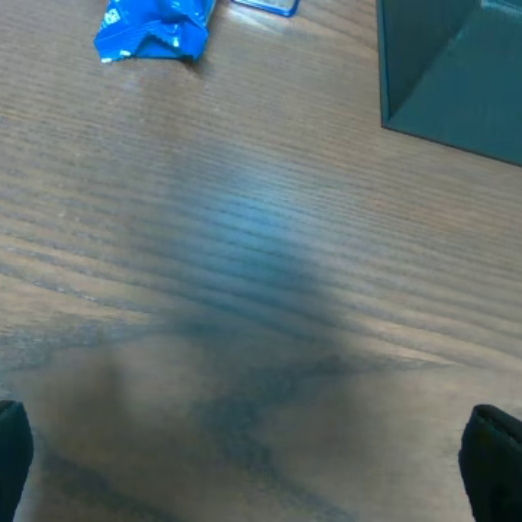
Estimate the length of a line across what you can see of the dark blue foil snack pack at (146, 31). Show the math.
Real span ≈ 5.2 cm
Edges: (99, 31), (206, 31)
Span in the image = 206 − 99 = 107 px
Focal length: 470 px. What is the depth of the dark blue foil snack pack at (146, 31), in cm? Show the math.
Depth = focal length × real span ÷ span in the image = 470 × 5.2 ÷ 107 = 22.8 cm
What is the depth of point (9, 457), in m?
0.089
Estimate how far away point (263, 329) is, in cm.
19.1
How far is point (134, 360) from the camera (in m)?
0.173
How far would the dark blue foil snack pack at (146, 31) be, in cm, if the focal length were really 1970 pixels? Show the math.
Depth = focal length × real span ÷ span in the image = 1970 × 5.2 ÷ 107 = 95.7 cm
